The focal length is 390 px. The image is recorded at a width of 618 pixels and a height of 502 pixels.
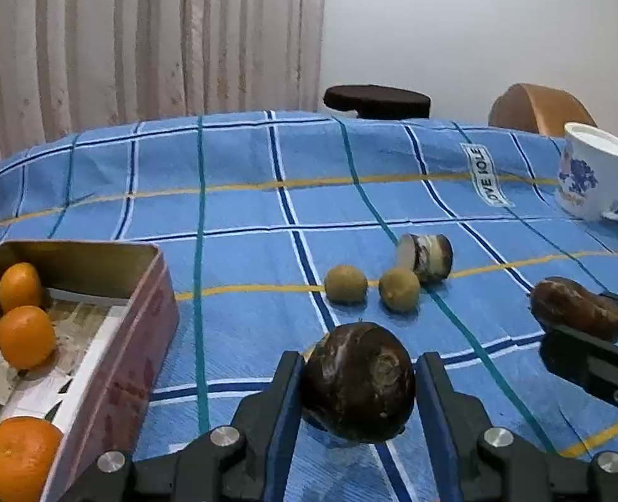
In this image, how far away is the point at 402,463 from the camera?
5.80 inches

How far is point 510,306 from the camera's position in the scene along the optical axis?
236 millimetres

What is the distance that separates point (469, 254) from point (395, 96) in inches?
78.66

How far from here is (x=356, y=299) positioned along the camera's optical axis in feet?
0.786

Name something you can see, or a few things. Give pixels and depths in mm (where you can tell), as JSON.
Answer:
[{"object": "blue checked tablecloth", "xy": [240, 206], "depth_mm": 352}, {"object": "dark brown water chestnut", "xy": [360, 389]}, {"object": "pink tin", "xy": [126, 370], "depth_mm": 155}]

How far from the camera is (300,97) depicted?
7.613 ft

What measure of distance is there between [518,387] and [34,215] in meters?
0.460

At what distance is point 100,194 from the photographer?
362mm

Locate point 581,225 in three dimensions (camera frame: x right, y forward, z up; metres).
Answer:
(0.306, 0.359, 0.032)

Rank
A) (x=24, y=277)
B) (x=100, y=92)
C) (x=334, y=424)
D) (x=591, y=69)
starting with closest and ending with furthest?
(x=334, y=424) < (x=24, y=277) < (x=100, y=92) < (x=591, y=69)

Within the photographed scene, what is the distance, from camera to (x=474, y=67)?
2.149 meters

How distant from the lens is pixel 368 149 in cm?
40.1

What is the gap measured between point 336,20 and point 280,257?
100.28 inches

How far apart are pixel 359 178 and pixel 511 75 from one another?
2.341 m

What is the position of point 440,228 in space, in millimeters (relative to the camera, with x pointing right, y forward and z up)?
(116, 329, 20)

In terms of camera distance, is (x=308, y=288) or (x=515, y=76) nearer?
(x=308, y=288)

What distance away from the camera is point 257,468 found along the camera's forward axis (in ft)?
0.234

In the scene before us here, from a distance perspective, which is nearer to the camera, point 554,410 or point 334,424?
point 334,424
